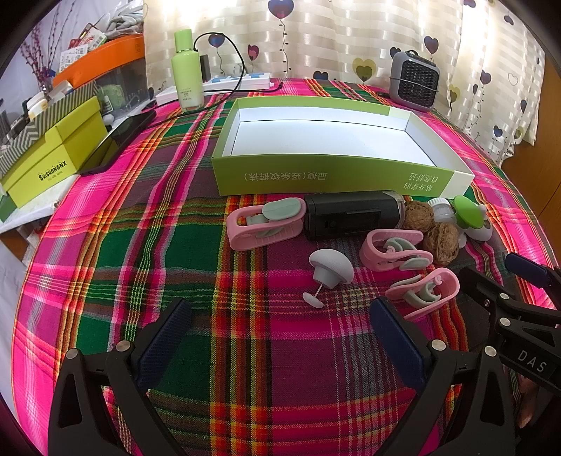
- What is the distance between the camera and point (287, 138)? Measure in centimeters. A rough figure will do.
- The camera is 22 centimeters from point (287, 138).
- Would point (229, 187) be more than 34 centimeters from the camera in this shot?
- no
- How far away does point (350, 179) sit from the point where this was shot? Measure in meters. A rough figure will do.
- It's 0.15 meters away.
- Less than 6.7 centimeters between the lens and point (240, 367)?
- no
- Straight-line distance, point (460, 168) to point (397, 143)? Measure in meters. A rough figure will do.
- About 0.09 meters apart.
